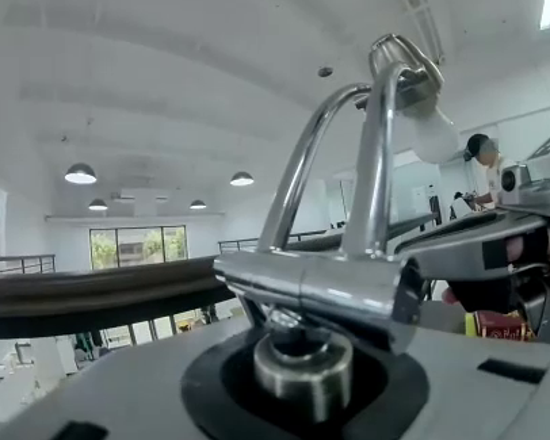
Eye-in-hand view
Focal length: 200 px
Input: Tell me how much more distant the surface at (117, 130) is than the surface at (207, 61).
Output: 1.10m.
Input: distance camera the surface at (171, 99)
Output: 3.33m.
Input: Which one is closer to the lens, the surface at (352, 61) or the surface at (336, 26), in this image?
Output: The surface at (336, 26).
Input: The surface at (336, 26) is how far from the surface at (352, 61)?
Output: 0.81m.
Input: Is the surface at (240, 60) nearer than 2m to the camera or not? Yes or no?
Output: No.
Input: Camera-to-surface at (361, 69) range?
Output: 2.90m.
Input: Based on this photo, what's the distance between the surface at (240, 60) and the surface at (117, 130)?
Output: 3.19m.
